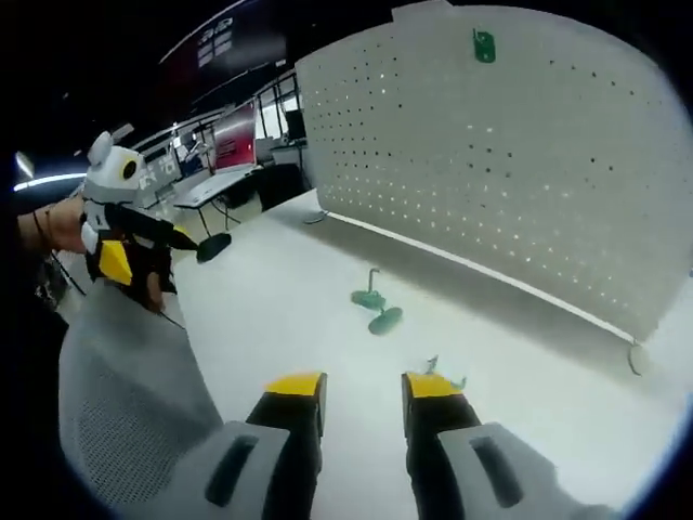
Quick one: depth of the spot at (428, 278), in mm? Just the number. -> 317
Quick one: depth of the spot at (401, 294), in mm? Just the number. -> 301
Quick one: depth of the spot at (370, 202), in mm? Just the number. -> 408
Quick one: depth of the spot at (446, 371), in mm? Just the number. -> 203
Quick one: depth of the spot at (543, 234), in mm? Just the number. -> 216
Quick one: depth of the spot at (199, 224), in mm? Just the number. -> 2747
